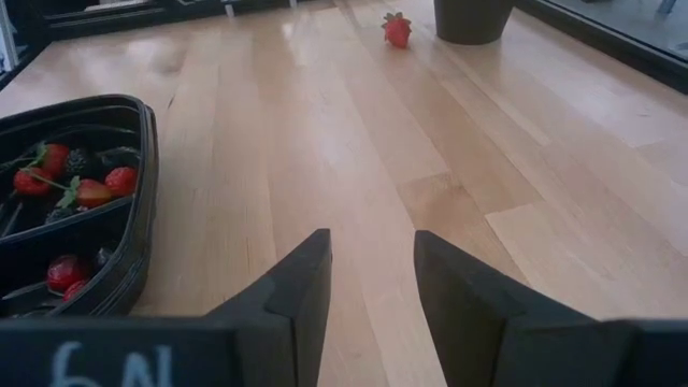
**Question:** between pixel (375, 342) and pixel (510, 32) which is further from camera
**Answer:** Pixel (510, 32), it's more distant.

**Question:** Is pixel (49, 138) further back in the scene than pixel (62, 48)? (Y/N)
**Answer:** N

**Question:** If I'm looking through this camera, how far away is pixel (603, 241)?
**Answer:** Maybe 21.1 cm.

**Question:** How far away from the viewer does pixel (630, 95) sit?
**Answer:** Depth: 31.9 cm.

**Question:** From pixel (62, 48), how far is pixel (510, 32)?
**Answer:** Somewhere around 65.2 cm.

